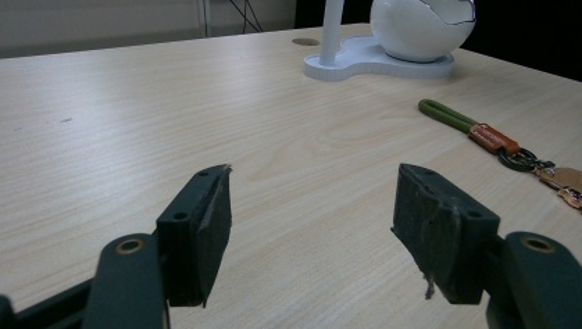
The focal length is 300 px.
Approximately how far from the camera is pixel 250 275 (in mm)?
148

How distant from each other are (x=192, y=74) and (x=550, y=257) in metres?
0.364

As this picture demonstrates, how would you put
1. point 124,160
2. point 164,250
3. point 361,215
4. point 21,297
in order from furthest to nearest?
point 124,160 → point 361,215 → point 21,297 → point 164,250

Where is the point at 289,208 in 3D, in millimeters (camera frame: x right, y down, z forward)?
(-1, 28, 188)

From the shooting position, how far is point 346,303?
0.141 m

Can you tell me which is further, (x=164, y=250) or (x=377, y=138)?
(x=377, y=138)

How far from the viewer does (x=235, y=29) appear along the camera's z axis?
1.670m

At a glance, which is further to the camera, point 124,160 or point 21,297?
point 124,160

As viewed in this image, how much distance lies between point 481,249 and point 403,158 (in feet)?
0.600

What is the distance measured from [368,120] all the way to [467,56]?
335mm

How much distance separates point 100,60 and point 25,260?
12.05 inches

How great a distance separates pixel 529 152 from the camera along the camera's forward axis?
0.249 meters

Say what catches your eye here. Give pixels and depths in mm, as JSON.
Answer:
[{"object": "bowl", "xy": [418, 29], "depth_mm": 367}]

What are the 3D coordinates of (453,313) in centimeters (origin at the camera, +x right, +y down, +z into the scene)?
(7.6, 7.0, 14.1)

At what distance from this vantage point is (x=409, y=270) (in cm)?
15.9

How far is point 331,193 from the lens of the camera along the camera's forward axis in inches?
7.96

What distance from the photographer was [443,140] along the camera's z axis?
0.272m

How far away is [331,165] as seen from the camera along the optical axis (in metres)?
0.228
